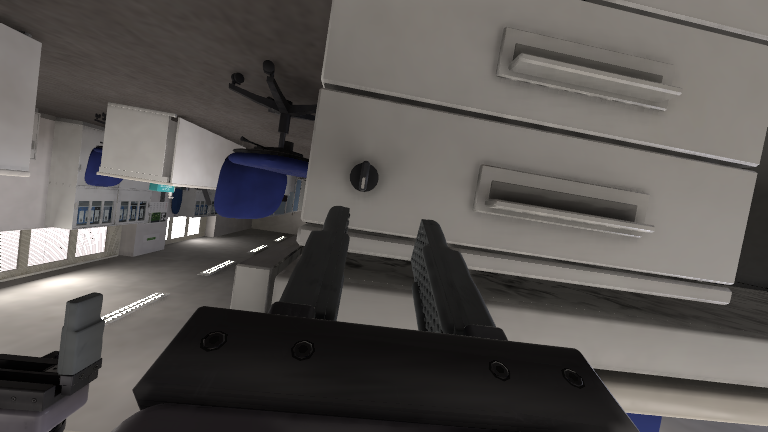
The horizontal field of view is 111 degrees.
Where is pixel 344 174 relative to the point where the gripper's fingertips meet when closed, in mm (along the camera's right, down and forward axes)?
(-29, -43, 56)

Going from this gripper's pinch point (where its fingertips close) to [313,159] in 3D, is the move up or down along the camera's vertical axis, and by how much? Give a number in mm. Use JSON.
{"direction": "up", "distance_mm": 54}

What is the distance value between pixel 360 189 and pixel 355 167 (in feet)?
0.07

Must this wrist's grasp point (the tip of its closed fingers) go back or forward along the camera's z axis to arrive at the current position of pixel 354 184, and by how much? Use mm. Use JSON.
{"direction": "forward", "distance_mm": 51}

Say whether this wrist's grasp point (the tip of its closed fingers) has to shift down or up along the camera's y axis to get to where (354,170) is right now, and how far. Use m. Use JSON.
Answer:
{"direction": "up", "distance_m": 0.045}

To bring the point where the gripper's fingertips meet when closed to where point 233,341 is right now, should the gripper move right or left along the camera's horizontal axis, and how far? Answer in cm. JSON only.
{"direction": "left", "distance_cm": 3.0}

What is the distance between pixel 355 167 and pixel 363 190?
0.02 metres

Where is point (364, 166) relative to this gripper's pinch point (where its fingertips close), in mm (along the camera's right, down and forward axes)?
(-12, -45, 35)

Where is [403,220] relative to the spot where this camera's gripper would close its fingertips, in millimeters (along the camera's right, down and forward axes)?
(17, -7, 62)

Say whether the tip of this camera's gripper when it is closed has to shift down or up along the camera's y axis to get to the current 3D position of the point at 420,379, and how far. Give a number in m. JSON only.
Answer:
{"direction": "down", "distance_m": 0.023}

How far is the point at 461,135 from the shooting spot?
0.705 ft

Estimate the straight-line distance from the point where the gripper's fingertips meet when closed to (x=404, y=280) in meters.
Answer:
0.11

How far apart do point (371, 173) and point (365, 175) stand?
0.056ft

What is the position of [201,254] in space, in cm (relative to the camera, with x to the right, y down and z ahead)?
(-481.3, 101.5, 710.0)

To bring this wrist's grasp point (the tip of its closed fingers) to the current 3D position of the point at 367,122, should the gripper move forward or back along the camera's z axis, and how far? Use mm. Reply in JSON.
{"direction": "forward", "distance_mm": 55}

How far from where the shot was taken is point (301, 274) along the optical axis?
90mm

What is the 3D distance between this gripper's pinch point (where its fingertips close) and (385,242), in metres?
0.06

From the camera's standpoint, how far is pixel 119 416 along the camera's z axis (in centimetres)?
219.8

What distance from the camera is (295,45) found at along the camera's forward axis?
1.05 meters

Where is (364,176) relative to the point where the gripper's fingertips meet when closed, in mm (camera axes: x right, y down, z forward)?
(-12, -38, 35)
